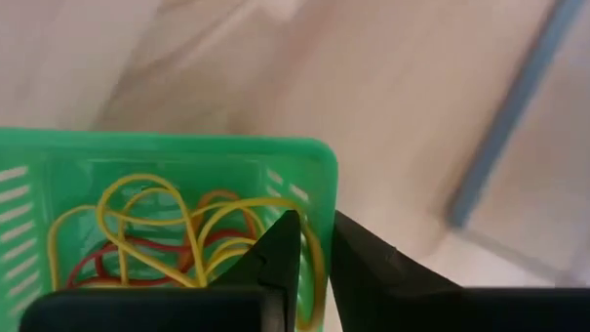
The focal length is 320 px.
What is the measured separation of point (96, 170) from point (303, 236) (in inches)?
3.51

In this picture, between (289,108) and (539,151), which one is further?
(539,151)

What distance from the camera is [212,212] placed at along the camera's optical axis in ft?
0.444

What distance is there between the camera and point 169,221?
0.430 feet

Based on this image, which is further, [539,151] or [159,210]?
[539,151]

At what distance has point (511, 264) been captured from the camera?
209 millimetres

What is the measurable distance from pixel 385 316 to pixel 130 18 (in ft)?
0.431

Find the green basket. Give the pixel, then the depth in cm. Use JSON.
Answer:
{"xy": [36, 186], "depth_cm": 12.0}

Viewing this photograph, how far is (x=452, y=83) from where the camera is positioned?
0.167 metres

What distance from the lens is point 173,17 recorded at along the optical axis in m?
0.123

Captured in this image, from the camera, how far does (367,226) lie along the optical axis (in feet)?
0.558

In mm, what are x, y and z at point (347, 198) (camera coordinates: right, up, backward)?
(27, -17, -163)

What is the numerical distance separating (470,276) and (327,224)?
158 mm

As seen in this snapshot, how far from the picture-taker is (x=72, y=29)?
0.375ft

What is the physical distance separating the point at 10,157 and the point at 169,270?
7.1cm

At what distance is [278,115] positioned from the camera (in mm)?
143

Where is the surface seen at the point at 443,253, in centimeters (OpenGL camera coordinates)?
(8.9, -5.2, -19.0)

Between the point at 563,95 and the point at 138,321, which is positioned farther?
the point at 563,95
